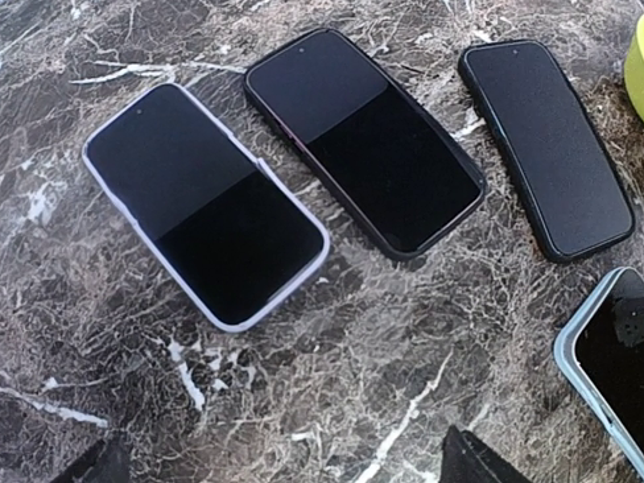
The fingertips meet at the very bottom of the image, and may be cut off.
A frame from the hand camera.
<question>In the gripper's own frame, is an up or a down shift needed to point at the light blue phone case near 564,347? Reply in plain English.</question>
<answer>Shift down.</answer>
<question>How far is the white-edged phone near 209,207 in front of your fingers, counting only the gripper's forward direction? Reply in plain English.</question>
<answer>Around 160 mm to go.</answer>
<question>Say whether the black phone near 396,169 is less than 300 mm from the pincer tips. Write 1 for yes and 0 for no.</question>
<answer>1</answer>
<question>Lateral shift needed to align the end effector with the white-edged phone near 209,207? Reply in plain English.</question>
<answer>Something like 39 mm left.</answer>
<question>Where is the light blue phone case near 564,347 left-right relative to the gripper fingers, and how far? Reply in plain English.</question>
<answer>It comes to 146 mm right.</answer>
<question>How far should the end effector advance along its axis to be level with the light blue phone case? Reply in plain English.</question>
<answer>92 mm or so.</answer>
